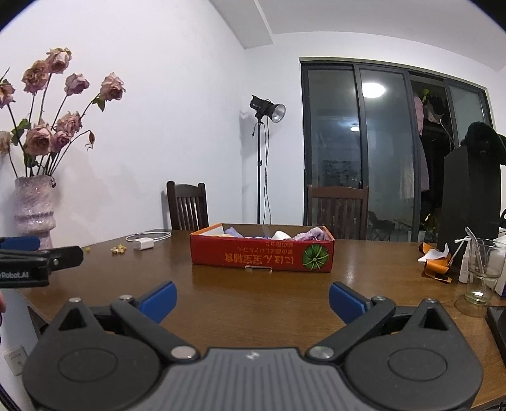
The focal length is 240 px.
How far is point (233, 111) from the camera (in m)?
1.978
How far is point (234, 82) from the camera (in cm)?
192.9
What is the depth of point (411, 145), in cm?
190.0
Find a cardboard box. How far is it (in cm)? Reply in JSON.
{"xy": [311, 256], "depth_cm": 49.7}
